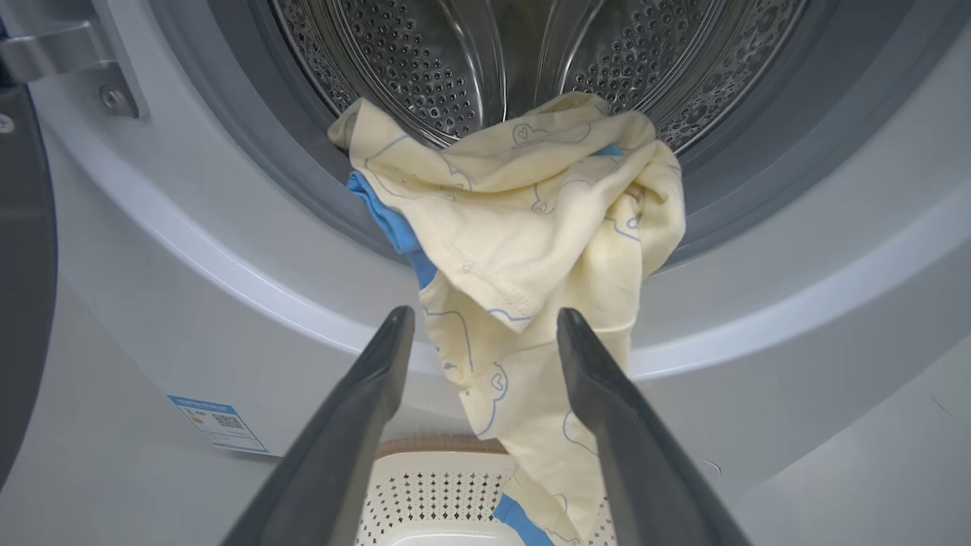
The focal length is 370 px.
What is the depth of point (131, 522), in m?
0.35
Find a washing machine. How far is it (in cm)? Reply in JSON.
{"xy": [126, 58], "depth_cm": 15.8}
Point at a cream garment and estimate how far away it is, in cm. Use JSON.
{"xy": [548, 222], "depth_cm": 18.5}
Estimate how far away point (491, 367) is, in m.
0.20
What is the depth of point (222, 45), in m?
0.15
